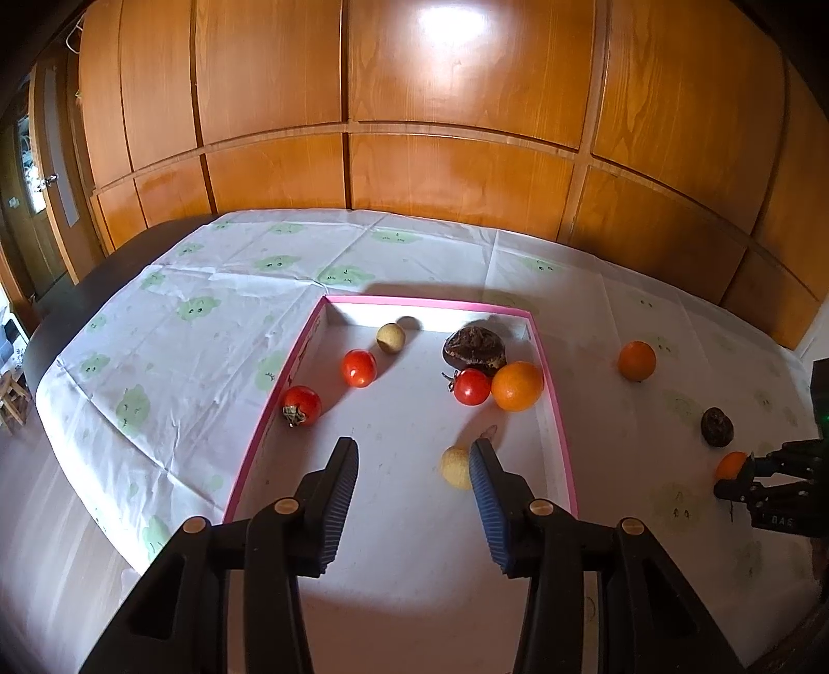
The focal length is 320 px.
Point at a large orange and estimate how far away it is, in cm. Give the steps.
Position in the image: (519, 382)
Opposite edges: (517, 361), (517, 411)
Apparent size = 411 - 361 = 50 px
Physical size ~ 3.4 cm
Depth = focal length * physical size / apparent size = 320 * 3.4 / 50 = 21.8 cm
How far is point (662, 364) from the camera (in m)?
0.28
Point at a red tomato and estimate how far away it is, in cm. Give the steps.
Position in the image: (358, 363)
Opposite edges: (359, 349), (359, 387)
Apparent size = 387 - 349 = 38 px
Physical size ~ 2.7 cm
Depth = focal length * physical size / apparent size = 320 * 2.7 / 38 = 22.7 cm
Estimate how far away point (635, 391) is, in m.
0.25
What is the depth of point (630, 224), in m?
0.40
